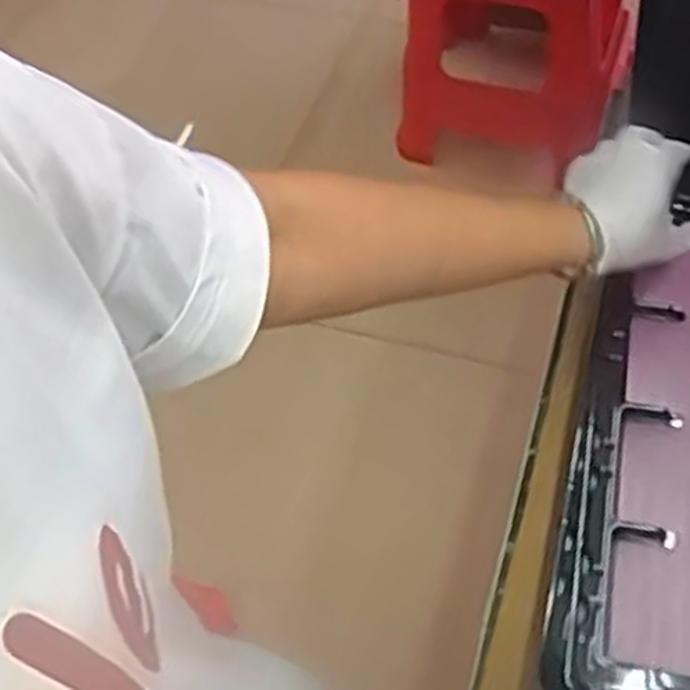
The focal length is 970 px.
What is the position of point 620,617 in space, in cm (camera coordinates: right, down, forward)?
(16.2, 15.8, 58.0)

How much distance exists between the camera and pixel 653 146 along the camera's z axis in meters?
0.672

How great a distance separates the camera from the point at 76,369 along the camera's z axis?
32.0 cm

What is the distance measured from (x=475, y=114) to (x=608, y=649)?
1274mm

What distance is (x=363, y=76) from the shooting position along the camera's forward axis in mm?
2339

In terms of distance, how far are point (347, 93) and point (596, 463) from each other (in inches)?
73.64

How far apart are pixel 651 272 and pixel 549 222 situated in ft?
0.482

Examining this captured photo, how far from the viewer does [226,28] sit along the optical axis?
2.392m

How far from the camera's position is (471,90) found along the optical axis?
5.548 ft

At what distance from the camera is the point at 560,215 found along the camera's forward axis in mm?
594

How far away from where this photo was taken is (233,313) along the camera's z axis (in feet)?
1.385

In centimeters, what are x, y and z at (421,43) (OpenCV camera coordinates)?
(13.1, -52.2, 163.2)

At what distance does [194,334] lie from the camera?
415 mm

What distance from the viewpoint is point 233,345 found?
43.2 centimetres

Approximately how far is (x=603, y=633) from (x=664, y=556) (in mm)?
63

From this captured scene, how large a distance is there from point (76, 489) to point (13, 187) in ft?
0.292

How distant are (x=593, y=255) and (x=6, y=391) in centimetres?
42.4

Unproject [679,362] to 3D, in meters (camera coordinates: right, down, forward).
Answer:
(0.232, 0.012, 0.657)
